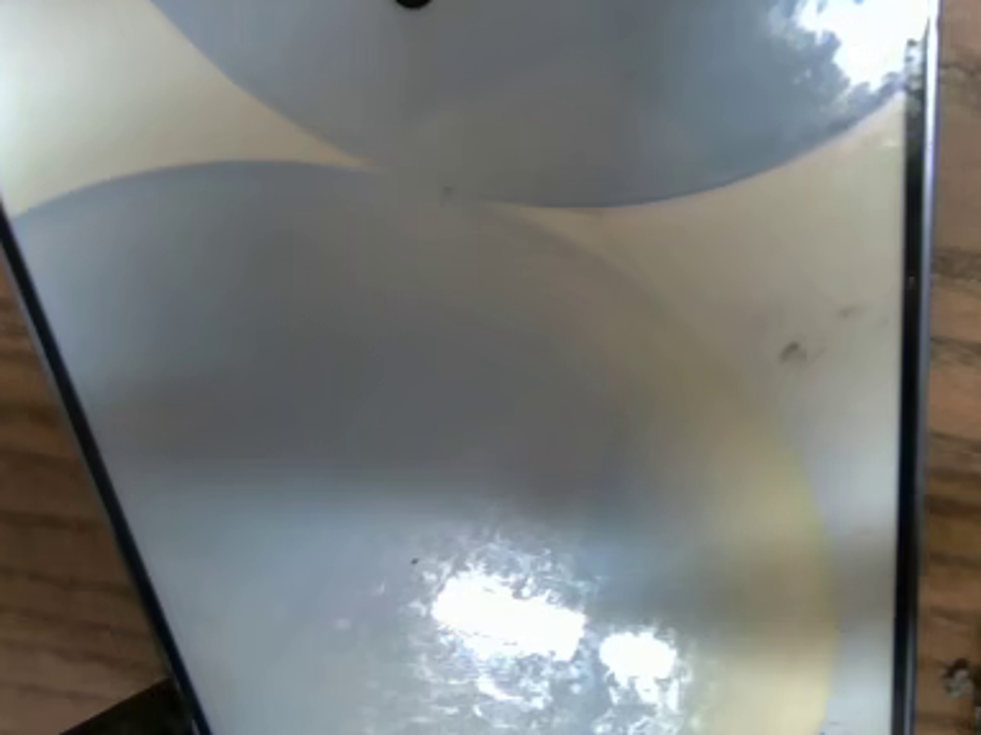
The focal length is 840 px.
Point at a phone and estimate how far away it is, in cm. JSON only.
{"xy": [462, 229], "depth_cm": 7.3}
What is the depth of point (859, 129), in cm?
7.1
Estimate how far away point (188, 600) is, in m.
0.087
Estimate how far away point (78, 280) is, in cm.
7.5
